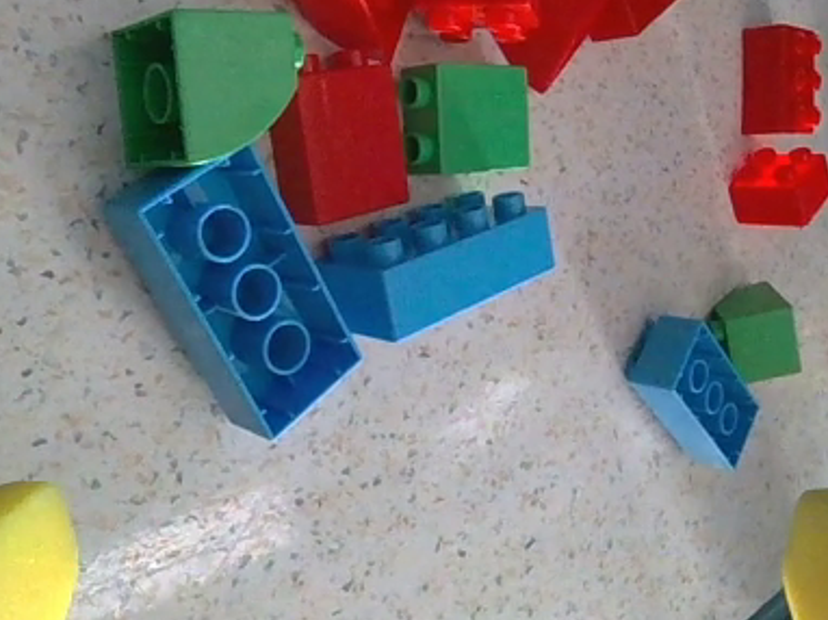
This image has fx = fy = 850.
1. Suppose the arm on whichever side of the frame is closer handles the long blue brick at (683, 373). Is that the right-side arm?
yes
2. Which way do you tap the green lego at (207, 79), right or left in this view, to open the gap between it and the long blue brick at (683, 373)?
left
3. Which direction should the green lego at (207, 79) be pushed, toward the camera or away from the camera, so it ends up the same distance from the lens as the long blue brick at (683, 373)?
away from the camera
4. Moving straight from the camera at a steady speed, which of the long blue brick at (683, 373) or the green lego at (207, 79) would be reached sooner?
the green lego
